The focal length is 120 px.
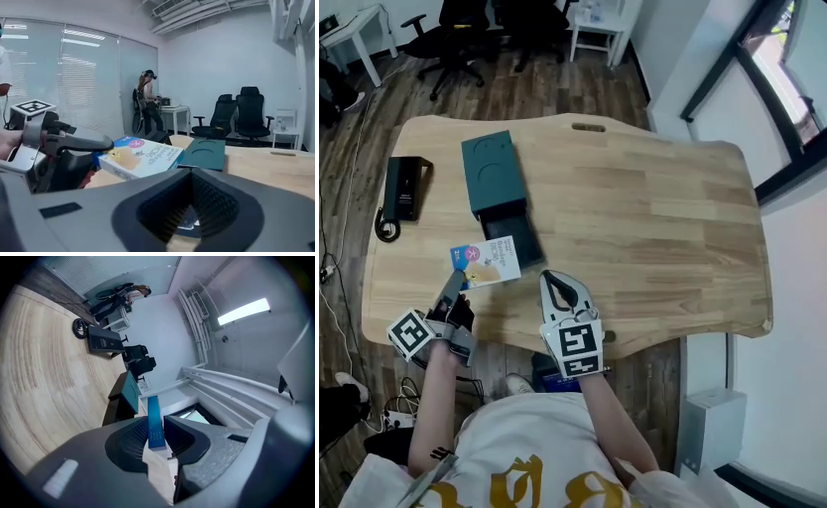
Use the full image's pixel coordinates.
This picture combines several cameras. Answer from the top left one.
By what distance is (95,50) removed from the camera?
85.42 inches

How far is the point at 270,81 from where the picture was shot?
1.491 meters

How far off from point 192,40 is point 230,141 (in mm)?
2473

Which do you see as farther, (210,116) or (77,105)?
(210,116)

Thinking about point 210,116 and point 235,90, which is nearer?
point 235,90

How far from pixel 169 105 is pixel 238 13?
8.358ft

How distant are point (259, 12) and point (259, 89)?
5.256 feet

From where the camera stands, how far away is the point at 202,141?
1.712 feet

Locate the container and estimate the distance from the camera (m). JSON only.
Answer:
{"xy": [204, 154], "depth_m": 0.400}

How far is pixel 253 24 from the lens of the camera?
140.4cm

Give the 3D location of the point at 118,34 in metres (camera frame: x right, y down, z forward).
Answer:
(-0.945, -1.903, 2.323)

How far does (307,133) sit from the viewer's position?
3.619ft

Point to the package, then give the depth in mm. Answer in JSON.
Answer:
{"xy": [141, 154], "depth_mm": 211}

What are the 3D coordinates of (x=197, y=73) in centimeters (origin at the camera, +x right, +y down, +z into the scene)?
(85.3, -118.8, 253.1)

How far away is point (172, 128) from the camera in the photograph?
11.081ft

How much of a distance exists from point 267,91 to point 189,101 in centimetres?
172.8

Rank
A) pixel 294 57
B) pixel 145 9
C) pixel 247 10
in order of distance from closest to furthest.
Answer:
pixel 294 57
pixel 247 10
pixel 145 9

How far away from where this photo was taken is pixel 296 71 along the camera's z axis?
1112 mm

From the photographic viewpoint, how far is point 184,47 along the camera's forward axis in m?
2.616
